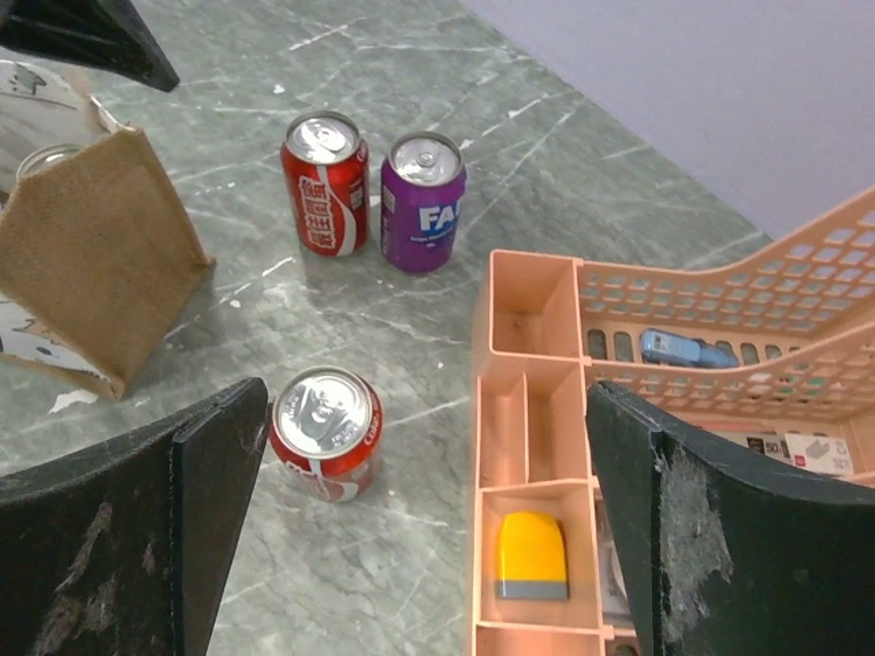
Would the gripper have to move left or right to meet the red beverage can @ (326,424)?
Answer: left
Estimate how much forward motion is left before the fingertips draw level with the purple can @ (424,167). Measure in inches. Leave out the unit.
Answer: 9.9
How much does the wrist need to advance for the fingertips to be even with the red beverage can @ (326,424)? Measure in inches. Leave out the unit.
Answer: 2.5
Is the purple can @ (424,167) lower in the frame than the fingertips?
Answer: no
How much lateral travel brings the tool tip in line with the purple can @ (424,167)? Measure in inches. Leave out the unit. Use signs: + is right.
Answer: -0.6
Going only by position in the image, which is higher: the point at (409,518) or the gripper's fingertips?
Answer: the gripper's fingertips
